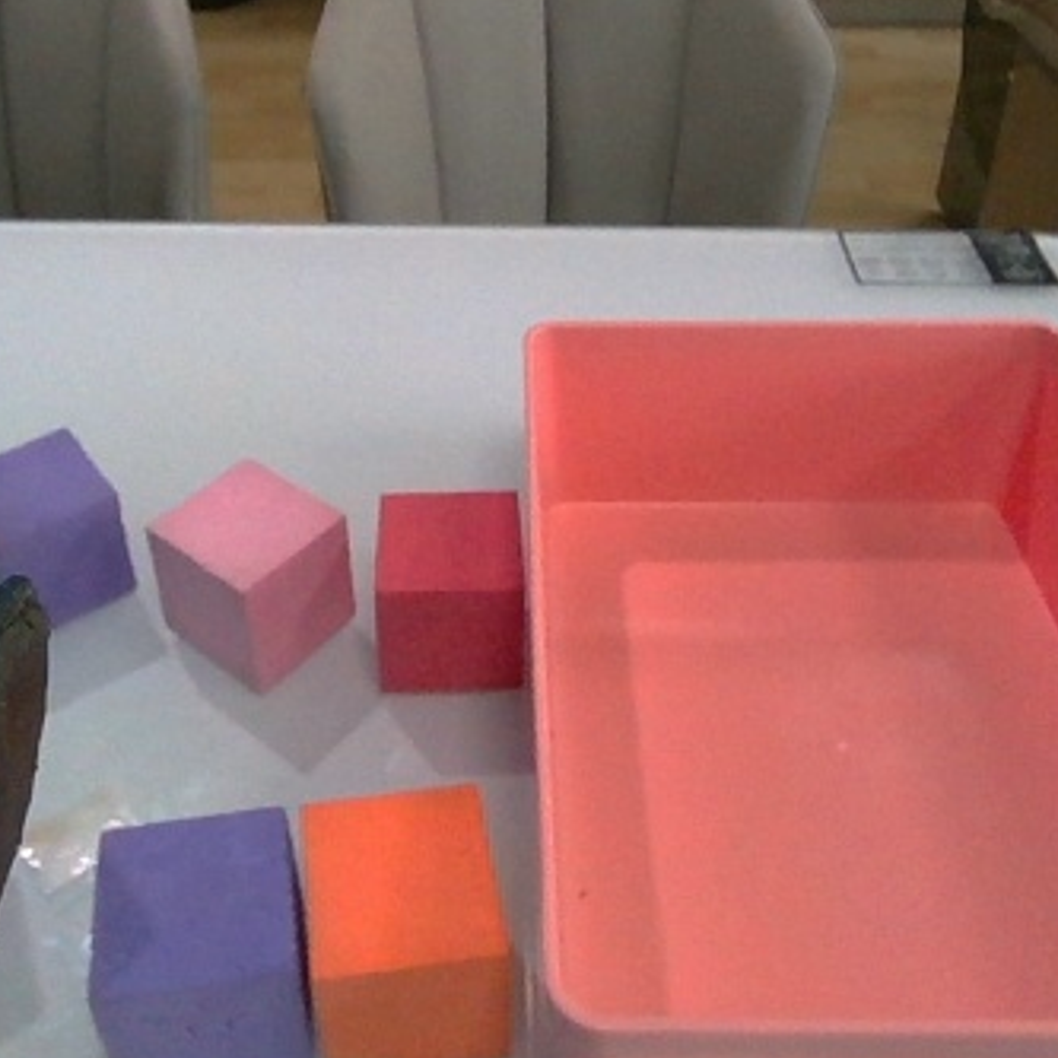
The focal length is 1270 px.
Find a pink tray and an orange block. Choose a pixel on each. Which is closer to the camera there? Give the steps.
Pink tray: pixel (834, 551), depth ≈ 59.6 cm
Orange block: pixel (411, 948), depth ≈ 37.1 cm
Depths: 37.1 < 59.6
Answer: orange block
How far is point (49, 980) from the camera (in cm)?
42.6
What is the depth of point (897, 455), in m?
0.605
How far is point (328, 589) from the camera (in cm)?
54.1
